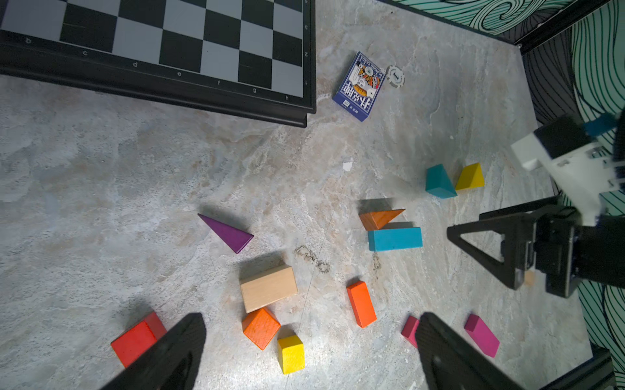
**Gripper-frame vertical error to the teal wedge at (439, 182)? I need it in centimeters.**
It's 5.1 cm down.

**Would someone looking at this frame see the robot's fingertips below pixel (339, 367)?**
No.

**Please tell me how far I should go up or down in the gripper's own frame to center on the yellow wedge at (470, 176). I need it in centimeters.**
Go 5.6 cm down.

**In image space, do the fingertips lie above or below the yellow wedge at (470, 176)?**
In the photo, the fingertips are below the yellow wedge at (470, 176).

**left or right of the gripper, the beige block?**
Left, judging by the image.

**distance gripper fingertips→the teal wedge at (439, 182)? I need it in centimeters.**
Estimated at 34.4 cm.

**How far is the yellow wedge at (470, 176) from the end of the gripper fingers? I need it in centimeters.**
Around 42.3 cm, I'd say.

